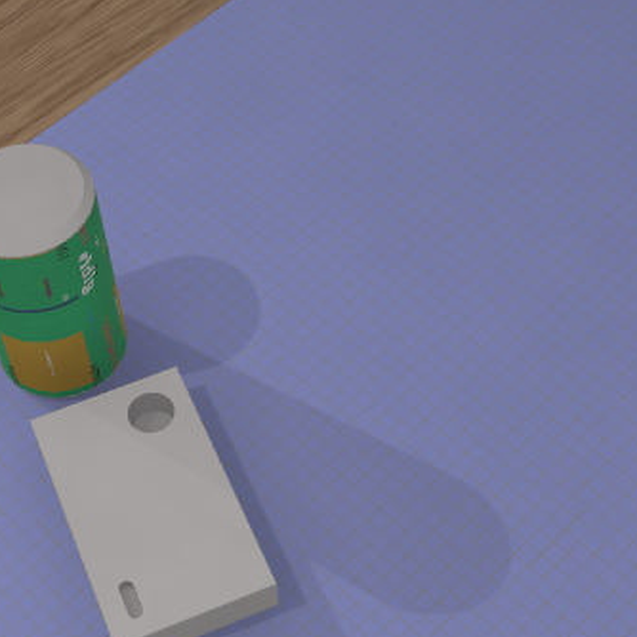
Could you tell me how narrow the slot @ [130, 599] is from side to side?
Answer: 0.7 cm
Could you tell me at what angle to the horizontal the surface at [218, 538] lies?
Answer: 0°
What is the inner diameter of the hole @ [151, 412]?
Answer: 2.3 cm
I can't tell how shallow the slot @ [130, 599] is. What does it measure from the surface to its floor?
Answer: 0.6 cm
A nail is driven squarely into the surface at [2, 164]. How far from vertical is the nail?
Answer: 0°
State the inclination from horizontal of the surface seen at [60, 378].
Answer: 90°
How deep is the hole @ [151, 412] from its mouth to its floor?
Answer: 1.7 cm
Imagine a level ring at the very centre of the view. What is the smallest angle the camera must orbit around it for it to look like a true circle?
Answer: 36°
